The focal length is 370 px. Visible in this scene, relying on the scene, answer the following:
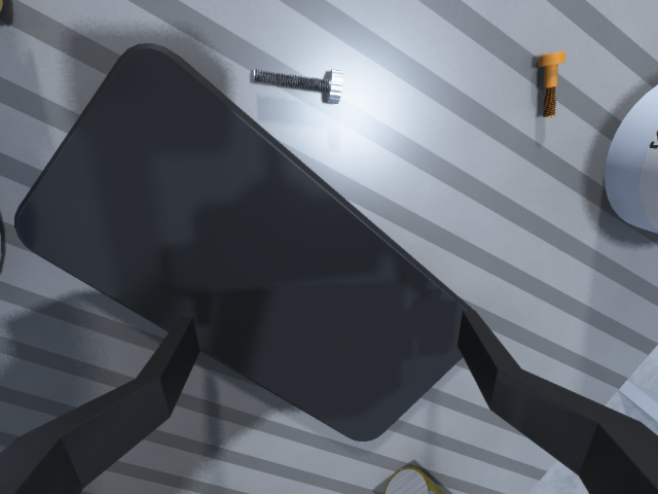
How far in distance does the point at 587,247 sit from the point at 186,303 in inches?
6.23

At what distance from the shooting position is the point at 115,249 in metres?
0.12

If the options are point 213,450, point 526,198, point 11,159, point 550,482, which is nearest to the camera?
point 11,159

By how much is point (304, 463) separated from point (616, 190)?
17.3 cm

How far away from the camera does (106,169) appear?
11.1cm

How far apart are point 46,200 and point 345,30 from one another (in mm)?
104

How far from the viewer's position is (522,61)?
12.4 centimetres

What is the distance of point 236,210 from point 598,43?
0.439 ft

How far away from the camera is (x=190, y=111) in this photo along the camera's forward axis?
109 mm

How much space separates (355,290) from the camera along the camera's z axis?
136mm

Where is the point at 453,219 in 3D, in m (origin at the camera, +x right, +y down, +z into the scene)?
(0.047, -0.010, 0.141)

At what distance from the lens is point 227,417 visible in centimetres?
15.8

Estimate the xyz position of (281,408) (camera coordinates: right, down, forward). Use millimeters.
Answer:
(-21, 69, 160)

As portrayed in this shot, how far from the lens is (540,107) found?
13.0cm

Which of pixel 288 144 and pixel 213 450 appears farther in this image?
pixel 213 450

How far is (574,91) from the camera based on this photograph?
0.13m

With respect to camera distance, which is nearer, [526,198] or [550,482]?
[526,198]

